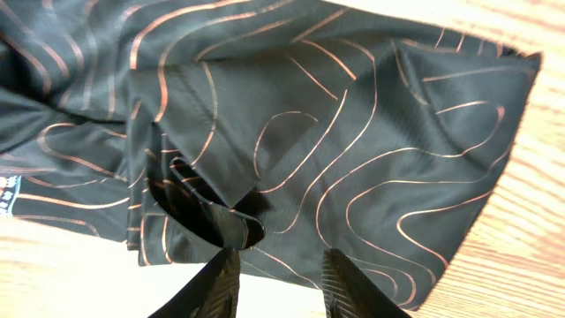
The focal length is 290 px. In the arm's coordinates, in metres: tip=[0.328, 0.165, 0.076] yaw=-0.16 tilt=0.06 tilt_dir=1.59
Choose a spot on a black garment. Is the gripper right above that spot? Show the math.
Black garment: pixel (328, 114)
Where the gripper would land: (281, 175)
Error right in the image: about 0.024 m
Error up in the image: about 0.033 m
Image right, in the arm's axes = (cos(yaw), sin(yaw)) = (cos(-0.16), sin(-0.16)) = (0.987, -0.159)
Image up, in the arm's axes = (-sin(yaw), cos(yaw)) = (0.159, 0.987)
Move = error right * image right + error up * image up = 0.024 * (0.987, -0.159) + 0.033 * (0.159, 0.987) = (0.029, 0.029) m
New position = tip + move = (0.328, 0.165) + (0.029, 0.029) = (0.357, 0.194) m
Distance to move = sqrt(0.029^2 + 0.029^2) = 0.041 m
Lined up (within 0.02 m)? 0.041 >= 0.02, so no
